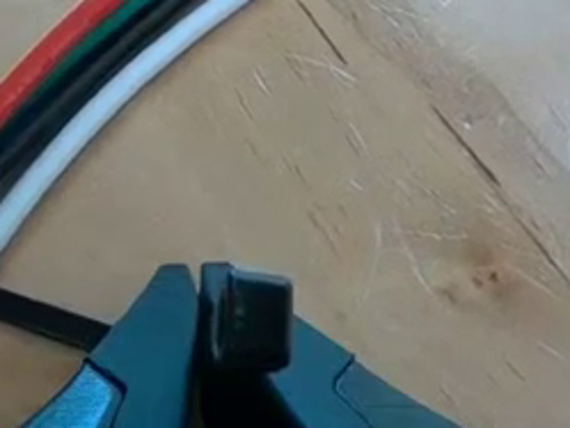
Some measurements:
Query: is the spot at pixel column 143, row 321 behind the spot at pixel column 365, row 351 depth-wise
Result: no
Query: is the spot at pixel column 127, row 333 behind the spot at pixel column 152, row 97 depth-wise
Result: no
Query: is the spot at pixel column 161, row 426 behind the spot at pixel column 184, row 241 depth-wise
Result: no
